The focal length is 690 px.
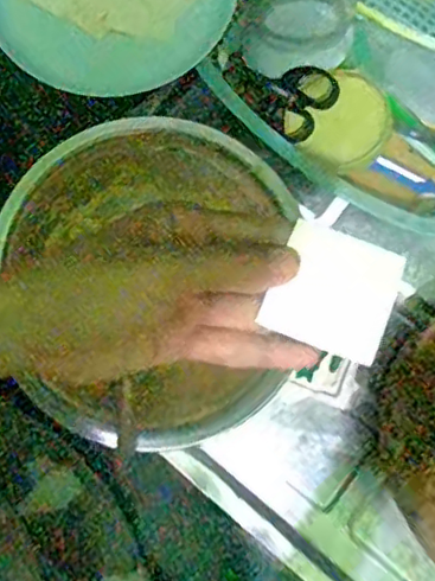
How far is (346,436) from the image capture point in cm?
57.1

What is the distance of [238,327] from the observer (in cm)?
30.7

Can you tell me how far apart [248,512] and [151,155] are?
10.62 inches

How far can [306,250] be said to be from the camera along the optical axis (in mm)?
309

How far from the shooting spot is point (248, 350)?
0.31 meters

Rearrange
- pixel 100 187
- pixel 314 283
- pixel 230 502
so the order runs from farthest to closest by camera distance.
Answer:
pixel 230 502, pixel 100 187, pixel 314 283

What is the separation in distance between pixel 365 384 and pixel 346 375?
0.050 feet

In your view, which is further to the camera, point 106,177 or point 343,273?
point 106,177

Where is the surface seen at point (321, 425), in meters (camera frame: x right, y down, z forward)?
(0.078, 0.099, 0.571)

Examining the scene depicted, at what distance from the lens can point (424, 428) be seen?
554mm

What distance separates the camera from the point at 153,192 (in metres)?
0.47

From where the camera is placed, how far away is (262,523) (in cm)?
55.3

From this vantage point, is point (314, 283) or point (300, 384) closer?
point (314, 283)

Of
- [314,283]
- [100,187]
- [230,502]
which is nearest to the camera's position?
[314,283]

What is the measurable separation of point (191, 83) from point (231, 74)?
0.06 metres

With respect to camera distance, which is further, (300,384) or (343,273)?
(300,384)

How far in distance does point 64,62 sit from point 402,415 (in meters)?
0.36

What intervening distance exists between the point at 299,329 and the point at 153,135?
0.22 m

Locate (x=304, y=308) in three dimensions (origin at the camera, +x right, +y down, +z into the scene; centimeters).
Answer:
(3.6, 0.6, 30.7)

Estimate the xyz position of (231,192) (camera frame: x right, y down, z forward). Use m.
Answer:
(0.010, -0.068, 0.478)

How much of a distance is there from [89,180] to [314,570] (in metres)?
0.32

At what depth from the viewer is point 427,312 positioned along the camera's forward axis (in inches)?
21.66

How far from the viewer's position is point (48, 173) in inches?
18.06
